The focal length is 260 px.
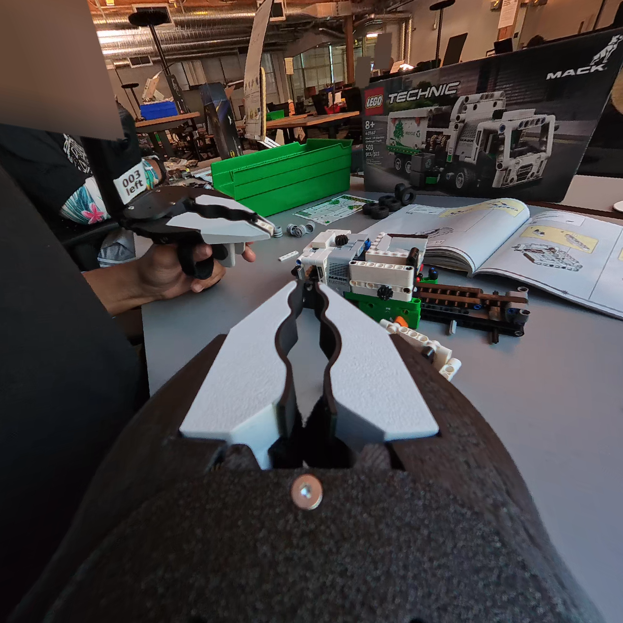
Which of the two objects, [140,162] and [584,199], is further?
[584,199]

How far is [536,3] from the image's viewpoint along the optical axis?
4.562 m

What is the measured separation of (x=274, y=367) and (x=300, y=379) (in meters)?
0.146

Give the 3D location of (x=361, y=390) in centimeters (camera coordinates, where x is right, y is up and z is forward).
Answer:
(1.4, -2.2, 7.5)

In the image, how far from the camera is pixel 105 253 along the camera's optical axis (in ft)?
2.980

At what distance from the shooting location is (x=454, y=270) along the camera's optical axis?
31.1 centimetres

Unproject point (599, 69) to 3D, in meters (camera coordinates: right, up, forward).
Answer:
(0.350, 0.294, 0.318)

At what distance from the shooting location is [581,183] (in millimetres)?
451

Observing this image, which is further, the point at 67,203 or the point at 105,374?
the point at 67,203

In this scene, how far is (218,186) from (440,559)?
30.23 inches

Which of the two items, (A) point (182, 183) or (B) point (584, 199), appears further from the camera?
(A) point (182, 183)

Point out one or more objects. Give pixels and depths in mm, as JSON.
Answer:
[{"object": "table", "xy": [539, 421], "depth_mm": 167}, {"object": "truck build", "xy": [360, 273], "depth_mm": 234}]

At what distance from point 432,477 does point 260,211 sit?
577mm

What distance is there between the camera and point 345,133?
4.815 metres

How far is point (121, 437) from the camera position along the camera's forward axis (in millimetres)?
63

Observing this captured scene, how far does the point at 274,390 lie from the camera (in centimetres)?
7.4

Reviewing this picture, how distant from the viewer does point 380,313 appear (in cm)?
25.2

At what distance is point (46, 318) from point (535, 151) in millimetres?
612
